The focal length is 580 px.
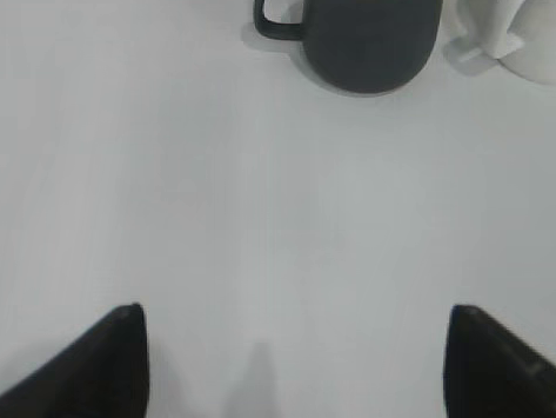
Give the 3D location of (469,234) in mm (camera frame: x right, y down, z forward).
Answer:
(107, 14, 323)

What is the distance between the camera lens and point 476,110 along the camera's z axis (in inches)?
14.81

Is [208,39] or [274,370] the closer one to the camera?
[274,370]

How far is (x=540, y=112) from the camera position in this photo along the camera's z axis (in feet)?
1.230

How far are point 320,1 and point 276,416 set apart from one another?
232mm

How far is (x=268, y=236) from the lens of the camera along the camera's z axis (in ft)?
1.062

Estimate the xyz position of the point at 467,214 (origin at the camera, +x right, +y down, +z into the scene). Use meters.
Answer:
(0.108, 0.003, 0.331)

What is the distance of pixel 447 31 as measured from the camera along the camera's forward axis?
1.383 feet

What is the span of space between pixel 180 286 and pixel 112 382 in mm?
208

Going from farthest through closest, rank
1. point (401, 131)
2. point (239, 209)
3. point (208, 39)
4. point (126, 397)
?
point (208, 39), point (401, 131), point (239, 209), point (126, 397)

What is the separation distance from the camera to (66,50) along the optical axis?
0.410m

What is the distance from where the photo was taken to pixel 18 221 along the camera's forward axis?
32.9 centimetres

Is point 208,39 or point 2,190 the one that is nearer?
point 2,190

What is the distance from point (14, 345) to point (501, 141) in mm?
298

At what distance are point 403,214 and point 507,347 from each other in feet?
0.778

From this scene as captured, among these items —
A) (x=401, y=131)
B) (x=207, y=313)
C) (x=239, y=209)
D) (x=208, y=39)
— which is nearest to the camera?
(x=207, y=313)

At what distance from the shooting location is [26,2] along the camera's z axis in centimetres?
43.9

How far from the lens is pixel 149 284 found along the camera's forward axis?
307 millimetres

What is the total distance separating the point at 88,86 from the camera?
15.33 inches

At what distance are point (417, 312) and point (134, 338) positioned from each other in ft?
0.698

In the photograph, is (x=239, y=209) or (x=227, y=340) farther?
(x=239, y=209)

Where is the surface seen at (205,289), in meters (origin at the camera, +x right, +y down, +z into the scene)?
(-0.038, 0.042, 0.306)

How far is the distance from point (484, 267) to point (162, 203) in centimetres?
18.3
